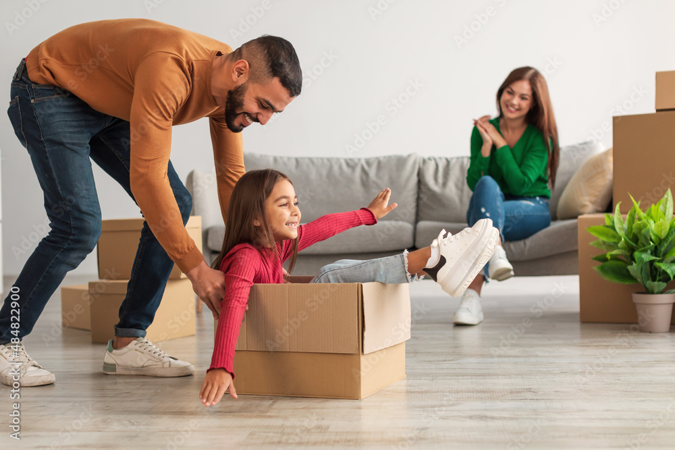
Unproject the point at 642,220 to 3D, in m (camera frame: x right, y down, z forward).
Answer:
(0.98, -0.01, 3.73)

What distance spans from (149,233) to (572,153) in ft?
12.5

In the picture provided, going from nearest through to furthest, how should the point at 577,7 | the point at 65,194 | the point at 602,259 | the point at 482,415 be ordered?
1. the point at 482,415
2. the point at 65,194
3. the point at 602,259
4. the point at 577,7

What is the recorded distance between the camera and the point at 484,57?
8531mm

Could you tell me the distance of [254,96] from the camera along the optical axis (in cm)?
237

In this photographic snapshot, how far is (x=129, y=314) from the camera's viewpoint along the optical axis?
3000mm

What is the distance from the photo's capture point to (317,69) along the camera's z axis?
29.6 ft

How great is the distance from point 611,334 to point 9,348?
195 cm

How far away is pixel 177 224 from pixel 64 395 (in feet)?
1.83

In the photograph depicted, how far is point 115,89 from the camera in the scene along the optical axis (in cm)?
249

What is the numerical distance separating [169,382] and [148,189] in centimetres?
68

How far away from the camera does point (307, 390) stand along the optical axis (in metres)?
2.40

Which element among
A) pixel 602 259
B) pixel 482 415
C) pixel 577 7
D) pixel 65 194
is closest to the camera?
pixel 482 415

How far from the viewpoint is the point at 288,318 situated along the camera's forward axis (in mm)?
2352

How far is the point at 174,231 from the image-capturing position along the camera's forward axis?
222cm

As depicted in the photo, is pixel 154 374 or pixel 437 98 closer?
pixel 154 374

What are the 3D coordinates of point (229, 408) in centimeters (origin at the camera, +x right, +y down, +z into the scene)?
(-21, 36, 228)

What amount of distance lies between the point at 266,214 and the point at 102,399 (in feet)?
1.79

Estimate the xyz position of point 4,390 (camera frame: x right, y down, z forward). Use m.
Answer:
(-0.75, 0.37, 2.62)

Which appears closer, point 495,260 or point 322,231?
point 322,231

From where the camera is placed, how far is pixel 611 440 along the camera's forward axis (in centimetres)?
183

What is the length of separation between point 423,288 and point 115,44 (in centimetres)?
524
